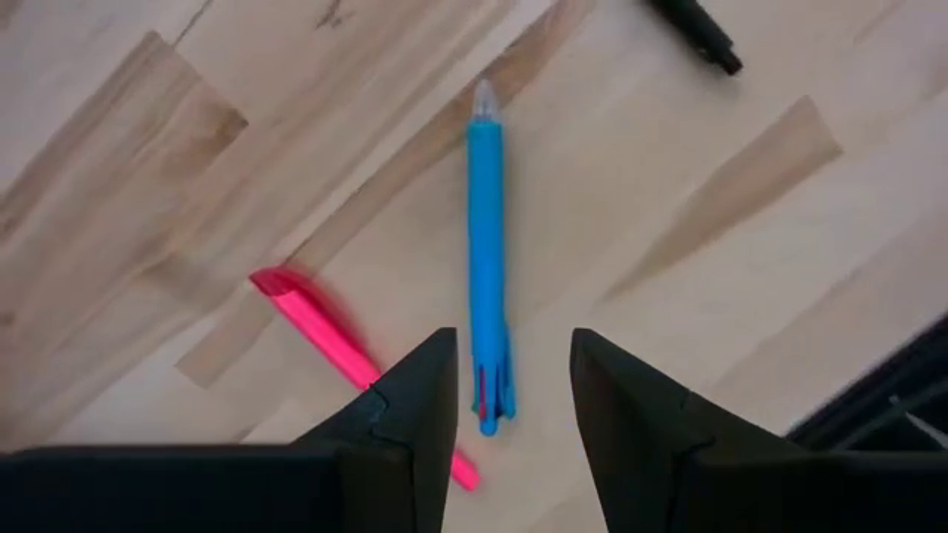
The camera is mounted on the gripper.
Prompt: If this photo were flipped left to right, which half would the pink pen at pixel (304, 304) appear in, right or left?
Response: right

Prompt: Suppose the pink pen at pixel (304, 304) leans over sideways onto the blue pen at pixel (495, 406). Which side of the pink pen at pixel (304, 304) should be propped, right or left, camera's view?
Response: right

